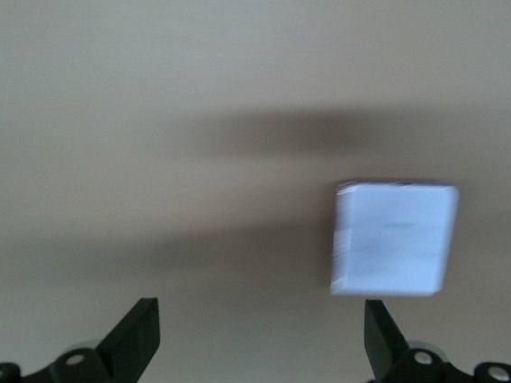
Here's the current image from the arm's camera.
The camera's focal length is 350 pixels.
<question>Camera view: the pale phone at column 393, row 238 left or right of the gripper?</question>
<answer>right</answer>
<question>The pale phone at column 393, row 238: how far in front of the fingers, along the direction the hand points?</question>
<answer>0.077 m</answer>
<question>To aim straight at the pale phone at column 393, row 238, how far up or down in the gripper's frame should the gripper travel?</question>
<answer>up 0.012 m</answer>
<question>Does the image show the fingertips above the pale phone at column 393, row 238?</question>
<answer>no</answer>
